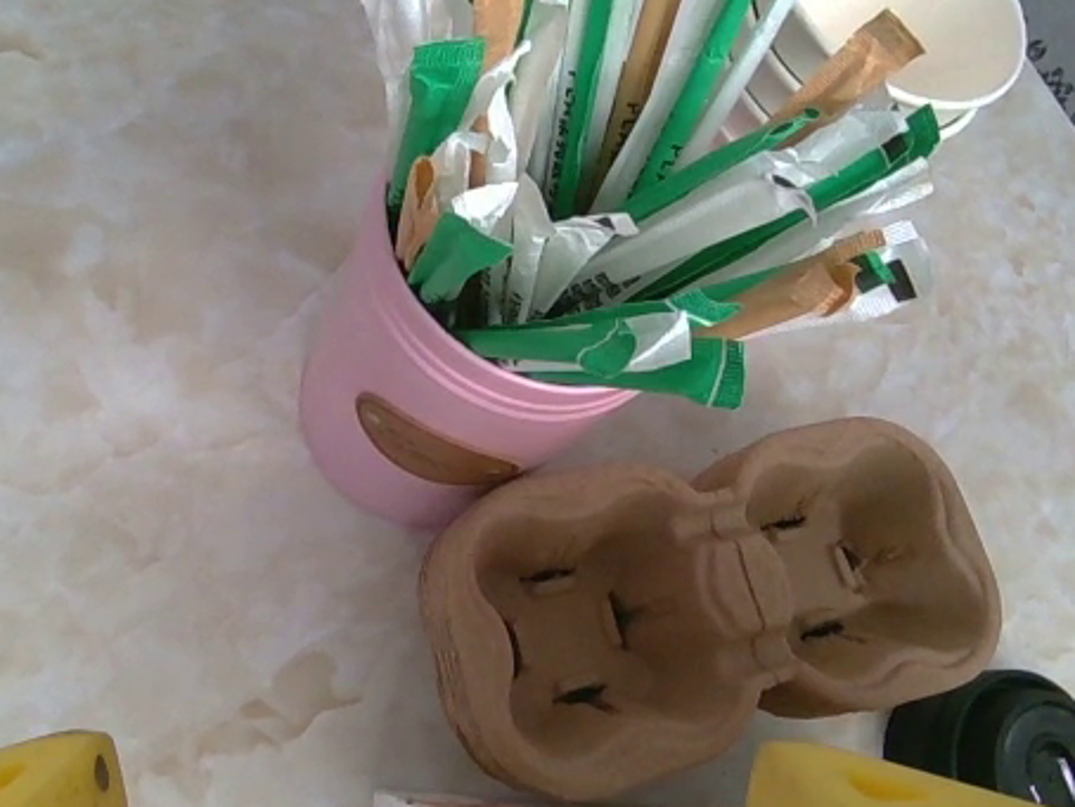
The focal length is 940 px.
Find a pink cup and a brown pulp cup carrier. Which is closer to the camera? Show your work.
Pink cup: pixel (398, 398), depth ≈ 28.8 cm
Brown pulp cup carrier: pixel (706, 602), depth ≈ 32.2 cm
Compare the depths: 28.8 < 32.2
Closer to the camera: pink cup
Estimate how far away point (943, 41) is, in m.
0.30
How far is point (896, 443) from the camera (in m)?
0.36
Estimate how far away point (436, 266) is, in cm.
21.1
